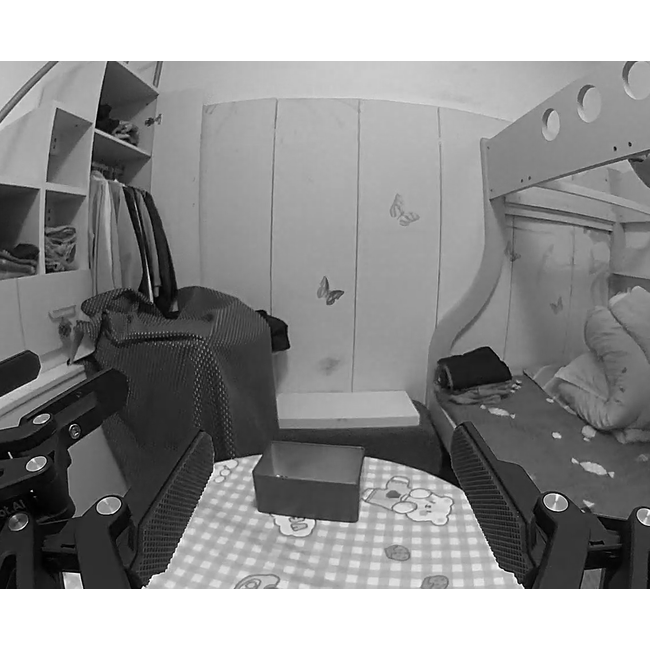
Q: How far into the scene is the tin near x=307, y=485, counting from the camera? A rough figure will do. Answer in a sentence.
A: By my estimate, the tin near x=307, y=485 is 43 centimetres from the camera.
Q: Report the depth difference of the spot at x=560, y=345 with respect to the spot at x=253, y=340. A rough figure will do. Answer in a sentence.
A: Relative to the camera, the spot at x=560, y=345 is deeper than the spot at x=253, y=340 by 48 centimetres.
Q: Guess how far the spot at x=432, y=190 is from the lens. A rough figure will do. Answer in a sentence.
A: The spot at x=432, y=190 sits 159 centimetres from the camera.
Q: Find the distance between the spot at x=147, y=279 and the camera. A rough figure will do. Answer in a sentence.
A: The depth of the spot at x=147, y=279 is 134 centimetres.
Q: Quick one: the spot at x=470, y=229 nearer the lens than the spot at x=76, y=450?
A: no
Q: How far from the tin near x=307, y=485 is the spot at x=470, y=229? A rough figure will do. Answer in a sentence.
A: The estimated distance from the tin near x=307, y=485 to the spot at x=470, y=229 is 156 centimetres.
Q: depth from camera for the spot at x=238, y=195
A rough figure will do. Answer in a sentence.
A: In camera coordinates, the spot at x=238, y=195 has a depth of 161 centimetres.
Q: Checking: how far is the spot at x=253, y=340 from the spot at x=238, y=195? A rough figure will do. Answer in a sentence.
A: As the crow flies, the spot at x=253, y=340 to the spot at x=238, y=195 is 81 centimetres.
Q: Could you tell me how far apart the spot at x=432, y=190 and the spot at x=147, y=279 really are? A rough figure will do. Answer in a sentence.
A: In the real scene, the spot at x=432, y=190 and the spot at x=147, y=279 are separated by 136 centimetres, point to point.
